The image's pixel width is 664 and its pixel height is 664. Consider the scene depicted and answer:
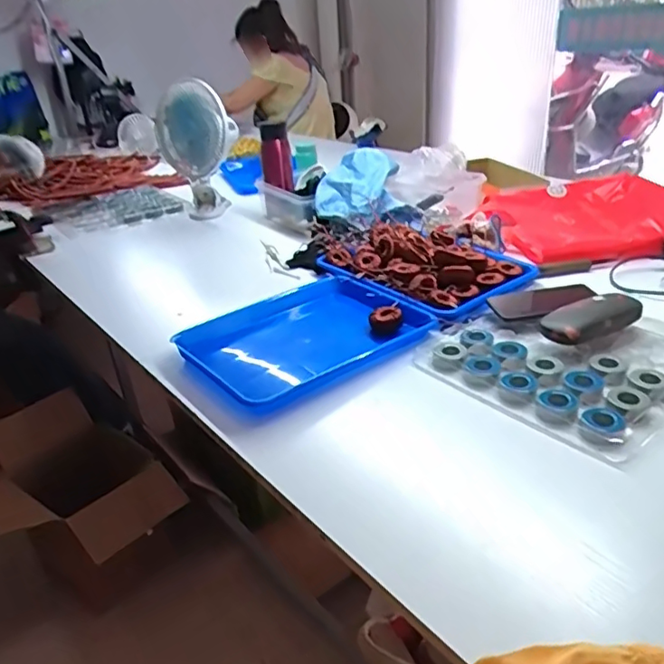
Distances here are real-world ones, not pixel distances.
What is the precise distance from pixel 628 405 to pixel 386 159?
31.17 inches

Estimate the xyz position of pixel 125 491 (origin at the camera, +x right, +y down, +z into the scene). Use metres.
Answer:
(-0.432, 0.334, 1.238)

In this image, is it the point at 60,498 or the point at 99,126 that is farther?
the point at 99,126

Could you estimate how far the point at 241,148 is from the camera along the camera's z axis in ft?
6.652

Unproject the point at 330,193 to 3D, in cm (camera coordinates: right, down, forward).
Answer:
(-0.3, -28.8, 122.8)

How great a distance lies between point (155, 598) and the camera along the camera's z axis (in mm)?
1355

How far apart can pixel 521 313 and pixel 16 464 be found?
4.101 feet

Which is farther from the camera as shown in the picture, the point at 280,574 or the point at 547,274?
the point at 280,574

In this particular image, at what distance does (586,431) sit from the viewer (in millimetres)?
650

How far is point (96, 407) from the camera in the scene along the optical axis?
5.389 ft

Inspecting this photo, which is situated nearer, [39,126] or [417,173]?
[417,173]

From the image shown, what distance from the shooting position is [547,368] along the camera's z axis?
74.1 cm

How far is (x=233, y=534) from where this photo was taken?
1371 millimetres

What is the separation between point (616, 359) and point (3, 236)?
112.9 cm

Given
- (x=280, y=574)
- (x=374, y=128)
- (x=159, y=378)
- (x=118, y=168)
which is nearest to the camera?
(x=159, y=378)

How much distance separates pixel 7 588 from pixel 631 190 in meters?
1.600

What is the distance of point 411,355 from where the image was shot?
0.813 metres

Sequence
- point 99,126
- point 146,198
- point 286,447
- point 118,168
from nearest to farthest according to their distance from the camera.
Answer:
point 286,447
point 146,198
point 118,168
point 99,126

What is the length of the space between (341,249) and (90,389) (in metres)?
0.898

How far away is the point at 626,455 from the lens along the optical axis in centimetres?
61.6

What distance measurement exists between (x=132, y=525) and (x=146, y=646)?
32.1cm

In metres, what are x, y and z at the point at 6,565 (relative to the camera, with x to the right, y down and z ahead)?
(-0.744, 0.535, 1.354)

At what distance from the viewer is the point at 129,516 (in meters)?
1.222
